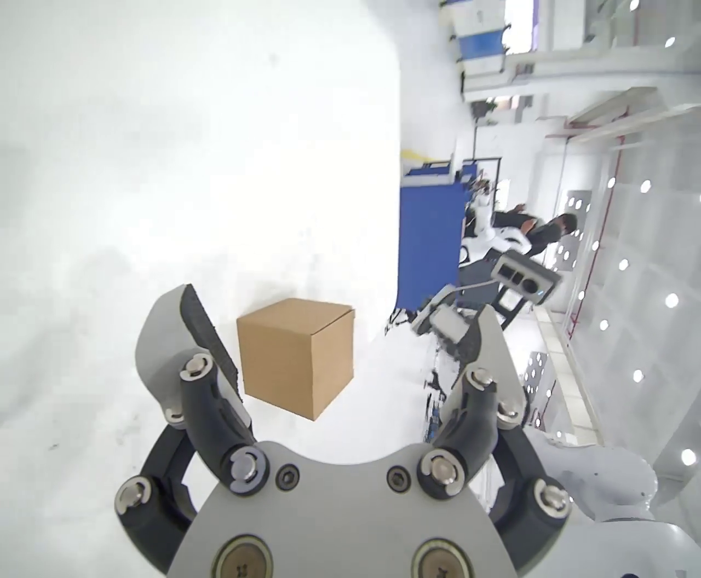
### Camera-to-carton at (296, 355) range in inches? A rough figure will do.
8 in

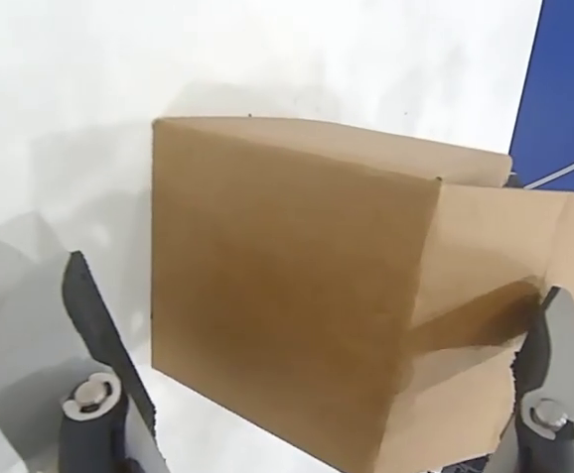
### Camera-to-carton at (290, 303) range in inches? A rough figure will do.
4 in

